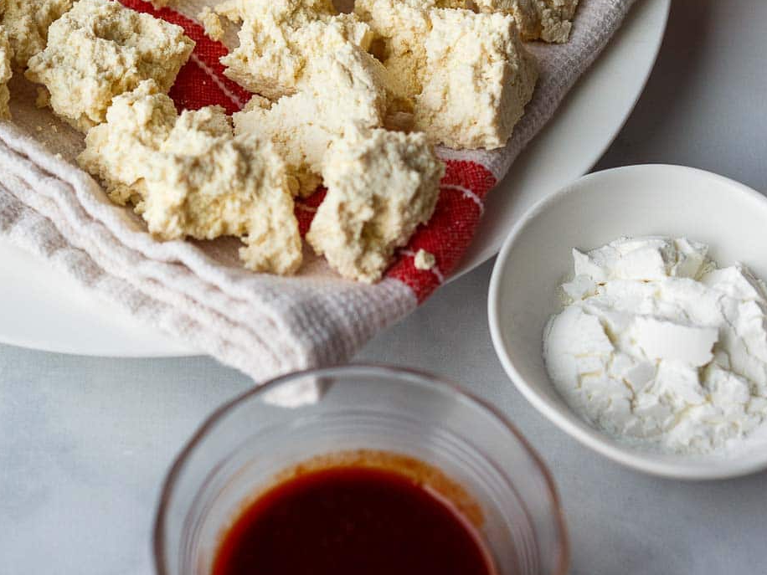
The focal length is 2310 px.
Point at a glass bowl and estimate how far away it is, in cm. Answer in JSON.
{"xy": [349, 433], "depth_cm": 61.2}
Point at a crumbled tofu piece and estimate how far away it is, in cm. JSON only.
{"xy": [450, 61], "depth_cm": 67.3}
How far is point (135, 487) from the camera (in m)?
0.65
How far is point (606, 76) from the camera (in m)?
0.71
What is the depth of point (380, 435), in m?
0.61
